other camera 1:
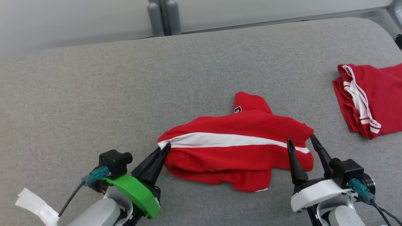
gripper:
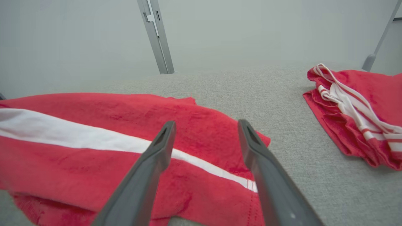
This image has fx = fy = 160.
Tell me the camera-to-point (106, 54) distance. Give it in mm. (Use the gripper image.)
719
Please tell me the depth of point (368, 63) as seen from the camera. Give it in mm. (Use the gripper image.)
684
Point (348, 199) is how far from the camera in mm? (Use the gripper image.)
137
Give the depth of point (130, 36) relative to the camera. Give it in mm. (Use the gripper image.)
666
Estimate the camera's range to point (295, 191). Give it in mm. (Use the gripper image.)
60
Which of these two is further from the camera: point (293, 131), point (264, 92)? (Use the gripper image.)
point (264, 92)
